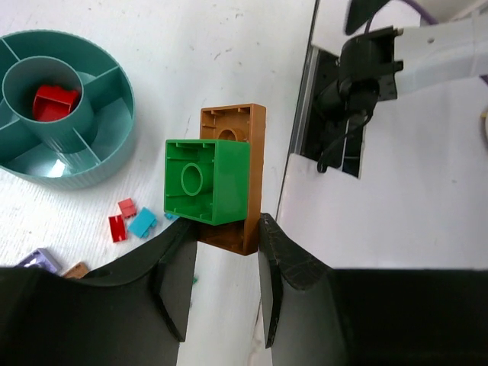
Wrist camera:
Measure the width of the green brick from the image. No need to be exact.
Answer:
I'd say 4 cm.
Which sits in front relative to the camera, the green brick or the teal bowl?
Answer:
Should be the green brick.
